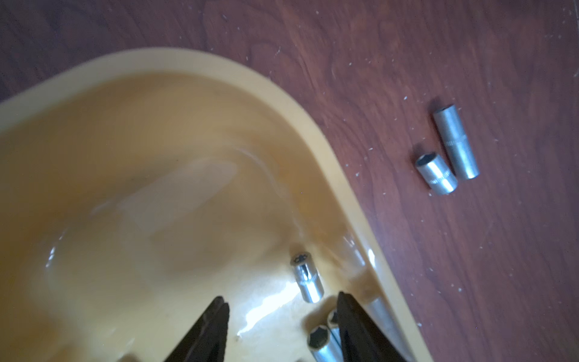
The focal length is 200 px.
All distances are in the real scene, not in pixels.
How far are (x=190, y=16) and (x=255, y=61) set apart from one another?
0.137 ft

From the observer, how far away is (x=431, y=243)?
14.4 centimetres

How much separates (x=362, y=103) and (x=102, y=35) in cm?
15.2

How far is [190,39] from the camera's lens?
0.115 m

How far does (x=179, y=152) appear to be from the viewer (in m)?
0.116

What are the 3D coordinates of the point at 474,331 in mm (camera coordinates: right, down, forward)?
(145, 106, 155)

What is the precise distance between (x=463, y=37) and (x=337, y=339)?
20.1 cm

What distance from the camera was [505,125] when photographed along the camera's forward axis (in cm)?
14.2

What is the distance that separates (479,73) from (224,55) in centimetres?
16.8

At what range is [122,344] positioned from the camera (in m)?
0.121

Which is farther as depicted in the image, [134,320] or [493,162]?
[493,162]

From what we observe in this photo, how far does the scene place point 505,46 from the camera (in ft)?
0.449

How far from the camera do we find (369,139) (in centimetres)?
13.2

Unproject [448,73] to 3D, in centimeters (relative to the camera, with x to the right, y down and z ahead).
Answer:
(10.8, -6.8, 13.4)

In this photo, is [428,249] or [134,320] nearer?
[134,320]

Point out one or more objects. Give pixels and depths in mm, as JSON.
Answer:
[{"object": "small socket", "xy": [306, 277], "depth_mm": 125}]

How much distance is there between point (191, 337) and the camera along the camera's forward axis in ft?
0.217
